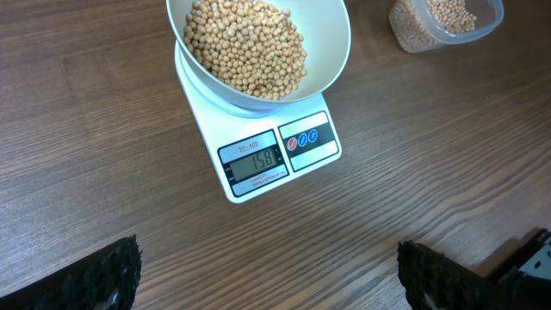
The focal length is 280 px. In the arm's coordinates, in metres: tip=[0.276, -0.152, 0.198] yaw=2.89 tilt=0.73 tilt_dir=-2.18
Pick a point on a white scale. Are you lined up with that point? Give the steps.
White scale: pixel (269, 145)
Where the gripper would land if it went straight down: (214, 228)
Offset right in the picture ≈ 0.052 m
Offset up in the picture ≈ 0.090 m
Picture right, in the arm's axes = (cos(yaw), sin(yaw)) = (cos(2.89), sin(2.89)) = (-0.969, 0.249)
Picture up, in the arm's axes = (-sin(yaw), cos(yaw)) = (-0.249, -0.969)
Move = offset right × picture right + offset up × picture up = 0.052 × (-0.969, 0.249) + 0.090 × (-0.249, -0.969) = (-0.073, -0.074) m
Goal = tip + move = (0.276, -0.152) + (-0.073, -0.074) = (0.203, -0.226) m
Length of the move = √((-0.073)² + (-0.074)²) = 0.104 m
Lined up (within 0.02 m)? 0.104 ≥ 0.02, so no
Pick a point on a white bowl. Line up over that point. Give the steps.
White bowl: pixel (318, 15)
Where the gripper would land if it went straight down: (214, 228)
Offset right in the picture ≈ 0.090 m
Offset up in the picture ≈ 0.221 m
Picture right, in the arm's axes = (cos(yaw), sin(yaw)) = (cos(2.89), sin(2.89)) = (-0.969, 0.249)
Picture up, in the arm's axes = (-sin(yaw), cos(yaw)) = (-0.249, -0.969)
Move = offset right × picture right + offset up × picture up = 0.090 × (-0.969, 0.249) + 0.221 × (-0.249, -0.969) = (-0.142, -0.192) m
Goal = tip + move = (0.276, -0.152) + (-0.142, -0.192) = (0.134, -0.344) m
Length of the move = √((-0.142)² + (-0.192)²) = 0.239 m
Already lined up (within 0.02 m)? 0.239 ≥ 0.02, so no
